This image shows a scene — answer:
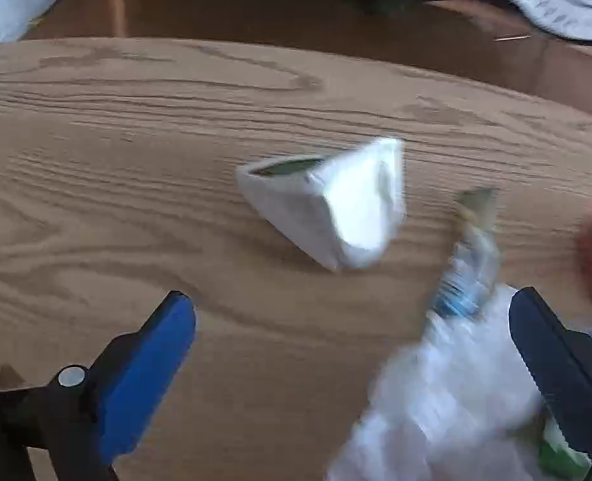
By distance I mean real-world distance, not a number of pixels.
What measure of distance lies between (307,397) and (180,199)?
123 mm

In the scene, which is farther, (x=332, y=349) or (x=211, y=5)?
(x=211, y=5)

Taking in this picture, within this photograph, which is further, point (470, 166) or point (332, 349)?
point (470, 166)

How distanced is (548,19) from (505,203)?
0.832 m

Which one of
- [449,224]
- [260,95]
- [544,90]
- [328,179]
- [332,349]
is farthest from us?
[544,90]

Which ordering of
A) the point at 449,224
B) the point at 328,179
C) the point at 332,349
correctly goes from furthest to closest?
1. the point at 449,224
2. the point at 332,349
3. the point at 328,179

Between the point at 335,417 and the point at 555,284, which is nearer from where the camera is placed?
the point at 335,417

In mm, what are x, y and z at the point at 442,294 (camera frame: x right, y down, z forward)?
(67, 27, 174)

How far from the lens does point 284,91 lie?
266 millimetres

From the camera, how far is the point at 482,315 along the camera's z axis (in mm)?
169

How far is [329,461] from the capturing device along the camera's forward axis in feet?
0.498

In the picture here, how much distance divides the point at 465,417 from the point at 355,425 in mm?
47

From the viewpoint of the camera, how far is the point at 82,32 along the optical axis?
104.8cm

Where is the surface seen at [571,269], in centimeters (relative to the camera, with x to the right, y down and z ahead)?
(17.3, 2.5, 20.7)

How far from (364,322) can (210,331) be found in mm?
73

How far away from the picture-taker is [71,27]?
1.066 meters

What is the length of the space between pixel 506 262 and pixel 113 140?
255 mm

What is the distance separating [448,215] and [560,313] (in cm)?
9.2

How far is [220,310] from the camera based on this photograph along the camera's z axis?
7.25 inches

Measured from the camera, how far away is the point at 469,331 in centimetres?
15.7

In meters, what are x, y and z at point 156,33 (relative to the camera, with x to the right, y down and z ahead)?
(-0.473, -0.640, 1.088)

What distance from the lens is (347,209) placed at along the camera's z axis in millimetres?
157

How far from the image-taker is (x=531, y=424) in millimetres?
140
